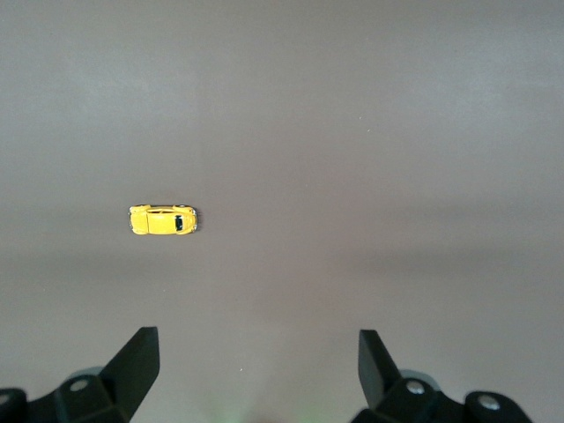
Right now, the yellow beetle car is 42.6 centimetres from the gripper tips.
